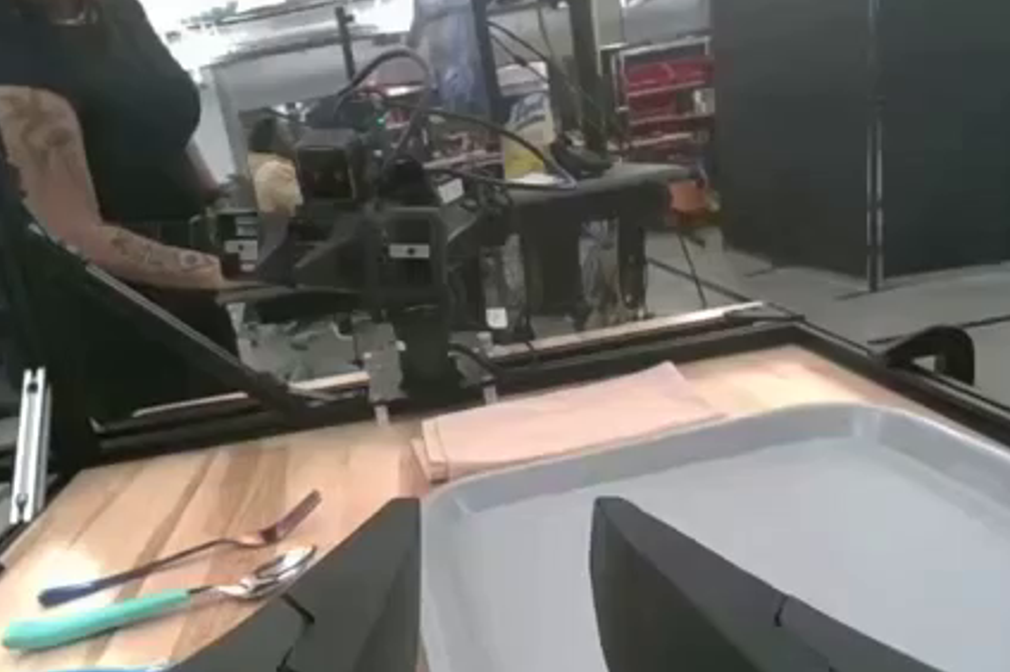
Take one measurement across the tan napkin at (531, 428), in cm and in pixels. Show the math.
Physical size ≈ 25.7 cm
Edges: (417, 455), (693, 390)
Apparent size = √((693 - 417)² + (455 - 390)²) = 284 px
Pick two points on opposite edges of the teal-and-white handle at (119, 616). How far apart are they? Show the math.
Physical size ≈ 11.0 cm
Edges: (2, 640), (185, 604)
Apparent size = √((185 - 2)² + (640 - 604)²) = 187 px
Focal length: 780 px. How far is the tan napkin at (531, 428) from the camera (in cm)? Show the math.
Depth = focal length · physical size / apparent size = 780 · 25.7 / 284 = 70.6 cm
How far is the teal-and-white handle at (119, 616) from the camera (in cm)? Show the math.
Depth = focal length · physical size / apparent size = 780 · 11.0 / 187 = 45.9 cm
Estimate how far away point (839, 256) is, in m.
4.025
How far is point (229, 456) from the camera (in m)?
0.756
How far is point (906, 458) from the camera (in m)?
0.519
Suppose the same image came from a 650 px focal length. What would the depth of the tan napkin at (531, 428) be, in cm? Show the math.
Depth = focal length · physical size / apparent size = 650 · 25.7 / 284 = 58.8 cm
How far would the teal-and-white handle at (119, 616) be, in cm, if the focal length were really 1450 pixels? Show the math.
Depth = focal length · physical size / apparent size = 1450 · 11.0 / 187 = 85.3 cm
